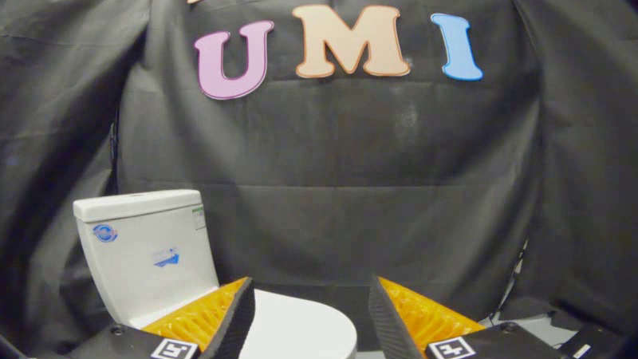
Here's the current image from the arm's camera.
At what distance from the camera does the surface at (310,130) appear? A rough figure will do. 73 cm
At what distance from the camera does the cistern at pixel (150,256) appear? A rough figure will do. 47 cm
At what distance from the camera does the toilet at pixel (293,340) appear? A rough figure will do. 36 cm
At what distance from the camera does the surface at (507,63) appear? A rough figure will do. 63 cm
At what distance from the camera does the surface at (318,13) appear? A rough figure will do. 64 cm
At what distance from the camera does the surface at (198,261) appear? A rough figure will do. 62 cm
